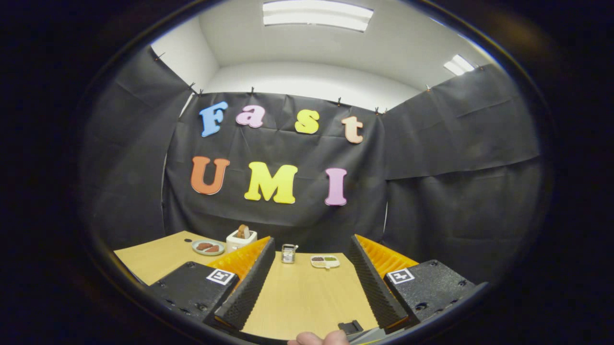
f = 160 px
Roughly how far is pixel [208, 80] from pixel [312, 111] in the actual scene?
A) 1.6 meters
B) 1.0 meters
A) 1.6 meters
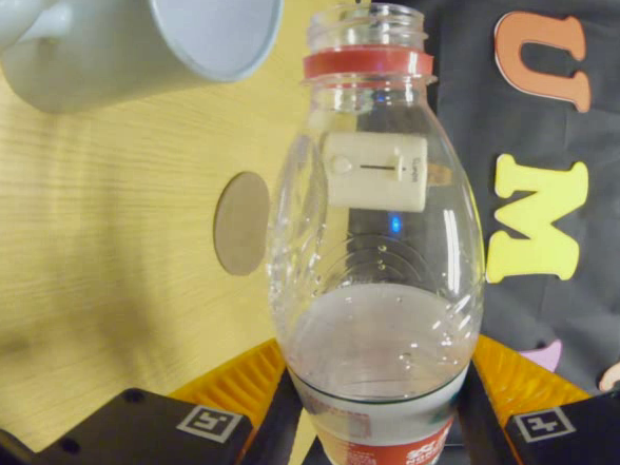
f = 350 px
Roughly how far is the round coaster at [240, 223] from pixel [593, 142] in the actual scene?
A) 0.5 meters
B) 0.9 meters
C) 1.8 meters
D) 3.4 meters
B) 0.9 meters
